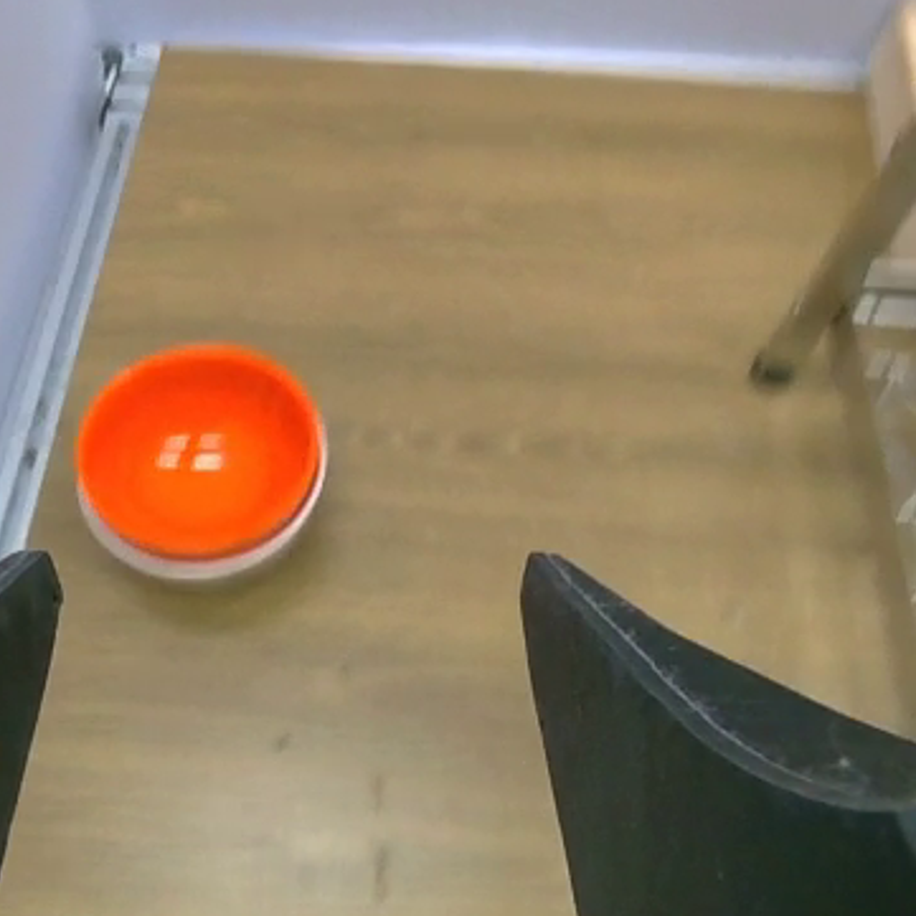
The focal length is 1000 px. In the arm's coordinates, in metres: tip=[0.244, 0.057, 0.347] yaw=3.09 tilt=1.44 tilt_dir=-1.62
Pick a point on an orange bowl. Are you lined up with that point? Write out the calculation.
Orange bowl: pixel (201, 442)
Spot straight below the gripper: (322, 901)
Gap right in the image ≈ -0.061 m
Gap up in the image ≈ 0.203 m
Image right, in the arm's axes = (cos(yaw), sin(yaw)) = (cos(3.09), sin(3.09)) = (-0.999, 0.052)
Image up, in the arm's axes = (-sin(yaw), cos(yaw)) = (-0.052, -0.999)
Move = gap right × image right + gap up × image up = -0.061 × (-0.999, 0.052) + 0.203 × (-0.052, -0.999) = (0.050, -0.206) m
New position = tip + move = (0.244, 0.057) + (0.050, -0.206) = (0.294, -0.149) m
Length of the move = √(0.050² + (-0.206)²) = 0.212 m
Lined up (within 0.02 m)? 0.212 ≥ 0.02, so no
